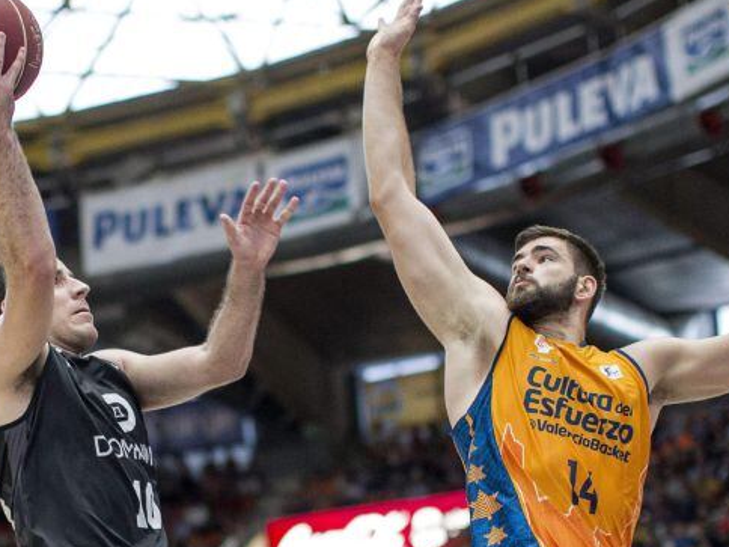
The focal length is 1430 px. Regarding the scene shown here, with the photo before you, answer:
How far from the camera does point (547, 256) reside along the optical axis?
4.37 m

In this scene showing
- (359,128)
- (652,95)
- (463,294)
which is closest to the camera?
(463,294)

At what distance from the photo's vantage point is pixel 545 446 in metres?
3.99

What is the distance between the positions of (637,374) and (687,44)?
39.6 ft

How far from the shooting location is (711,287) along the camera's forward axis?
1076 inches

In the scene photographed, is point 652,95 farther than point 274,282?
No

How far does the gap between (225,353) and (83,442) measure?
29.0 inches

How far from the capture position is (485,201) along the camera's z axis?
1921 cm

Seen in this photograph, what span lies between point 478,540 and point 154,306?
24043 millimetres

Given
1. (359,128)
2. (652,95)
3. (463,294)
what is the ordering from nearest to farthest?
1. (463,294)
2. (652,95)
3. (359,128)

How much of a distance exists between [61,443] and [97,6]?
1811 centimetres

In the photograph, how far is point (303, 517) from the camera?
24.1 m

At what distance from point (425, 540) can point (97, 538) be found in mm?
19862

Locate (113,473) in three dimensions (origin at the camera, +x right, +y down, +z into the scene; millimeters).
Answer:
(-761, 608, 4377)

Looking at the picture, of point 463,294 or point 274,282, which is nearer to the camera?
point 463,294

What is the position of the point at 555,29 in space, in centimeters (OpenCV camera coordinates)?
(289, -370, 2158)

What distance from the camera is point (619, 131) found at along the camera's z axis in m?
17.0

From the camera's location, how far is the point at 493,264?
81.0 feet

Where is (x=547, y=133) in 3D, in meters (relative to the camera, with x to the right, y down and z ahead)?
(2.26, -1.73, 17.58)

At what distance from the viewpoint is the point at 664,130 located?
17277 mm

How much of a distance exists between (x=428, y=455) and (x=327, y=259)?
6.74 metres

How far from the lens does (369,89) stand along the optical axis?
14.7ft
